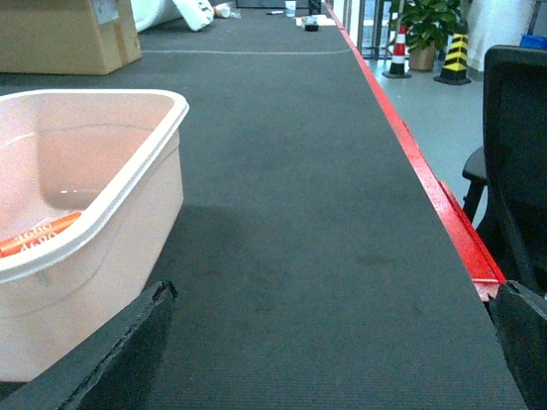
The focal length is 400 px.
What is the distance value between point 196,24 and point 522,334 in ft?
6.811

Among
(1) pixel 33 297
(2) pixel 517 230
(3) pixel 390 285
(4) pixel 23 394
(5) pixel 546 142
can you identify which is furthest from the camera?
(2) pixel 517 230

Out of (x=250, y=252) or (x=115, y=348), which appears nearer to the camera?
(x=115, y=348)

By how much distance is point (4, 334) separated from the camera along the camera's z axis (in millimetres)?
262

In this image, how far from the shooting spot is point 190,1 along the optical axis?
1.869 meters

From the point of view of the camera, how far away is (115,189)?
0.942 feet

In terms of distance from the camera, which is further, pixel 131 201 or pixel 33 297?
pixel 131 201

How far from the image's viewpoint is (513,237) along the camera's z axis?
0.810 metres

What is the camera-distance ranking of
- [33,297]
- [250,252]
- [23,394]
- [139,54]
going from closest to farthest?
1. [23,394]
2. [33,297]
3. [250,252]
4. [139,54]

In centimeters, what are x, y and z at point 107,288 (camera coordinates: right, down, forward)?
(-12.6, 6.4, 31.1)

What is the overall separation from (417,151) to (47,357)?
62.8 centimetres

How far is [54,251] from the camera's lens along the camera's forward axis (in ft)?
0.754

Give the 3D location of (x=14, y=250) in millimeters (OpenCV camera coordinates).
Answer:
(-245, 43, 388)

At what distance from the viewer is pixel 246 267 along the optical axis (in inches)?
17.23

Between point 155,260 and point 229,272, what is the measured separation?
80 millimetres

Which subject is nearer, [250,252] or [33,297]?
[33,297]

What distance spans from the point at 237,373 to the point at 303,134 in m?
0.540

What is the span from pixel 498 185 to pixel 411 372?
2.097 ft

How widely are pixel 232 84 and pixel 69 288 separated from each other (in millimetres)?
910

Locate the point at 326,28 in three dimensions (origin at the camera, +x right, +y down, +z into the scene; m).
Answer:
(0.267, -0.892, 1.986)

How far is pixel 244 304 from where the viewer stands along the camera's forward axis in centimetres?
39.1

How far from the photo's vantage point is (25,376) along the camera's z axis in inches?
11.73

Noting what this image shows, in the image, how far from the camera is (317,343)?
0.351 m
